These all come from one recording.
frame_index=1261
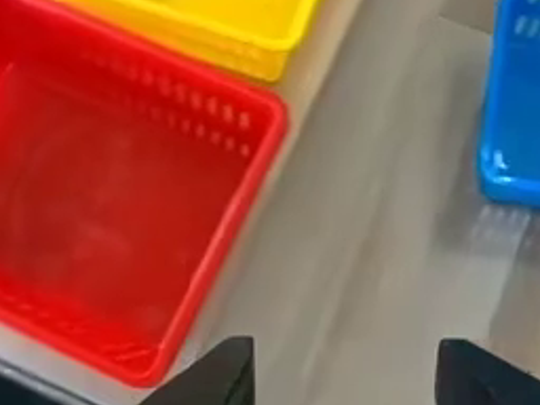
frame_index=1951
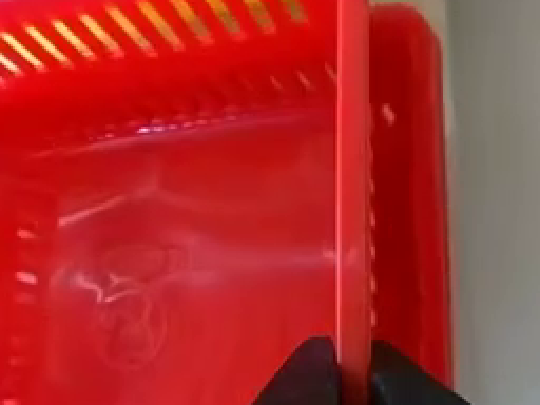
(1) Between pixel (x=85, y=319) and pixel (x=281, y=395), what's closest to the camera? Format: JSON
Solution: {"estimate": "pixel (x=281, y=395)"}
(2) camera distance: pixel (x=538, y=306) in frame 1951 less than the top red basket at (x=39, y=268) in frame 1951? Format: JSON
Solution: {"estimate": false}
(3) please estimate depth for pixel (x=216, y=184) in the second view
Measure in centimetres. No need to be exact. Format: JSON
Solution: {"estimate_cm": 17}
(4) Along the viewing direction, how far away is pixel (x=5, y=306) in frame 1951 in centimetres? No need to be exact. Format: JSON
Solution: {"estimate_cm": 19}
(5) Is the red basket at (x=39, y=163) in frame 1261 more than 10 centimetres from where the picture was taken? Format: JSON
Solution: {"estimate": true}
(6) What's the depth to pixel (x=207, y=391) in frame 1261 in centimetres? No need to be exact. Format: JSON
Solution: {"estimate_cm": 8}
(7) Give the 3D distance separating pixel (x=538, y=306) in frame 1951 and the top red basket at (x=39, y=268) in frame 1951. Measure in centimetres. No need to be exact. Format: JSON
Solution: {"estimate_cm": 15}
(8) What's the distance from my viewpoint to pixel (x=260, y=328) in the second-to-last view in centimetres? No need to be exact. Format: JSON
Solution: {"estimate_cm": 33}
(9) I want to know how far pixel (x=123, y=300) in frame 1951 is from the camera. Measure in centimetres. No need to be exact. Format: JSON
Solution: {"estimate_cm": 17}
